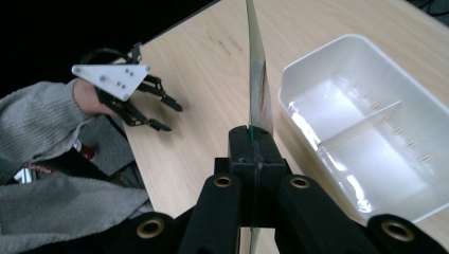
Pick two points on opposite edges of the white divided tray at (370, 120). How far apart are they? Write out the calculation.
True span ≈ 23.7 cm
Edges: (322, 47), (434, 212)
Apparent span = sqrt((434 - 322)^2 + (212 - 47)^2) = 199 px
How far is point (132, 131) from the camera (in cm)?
45.5
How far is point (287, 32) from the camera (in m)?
0.470
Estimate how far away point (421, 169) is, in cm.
32.0
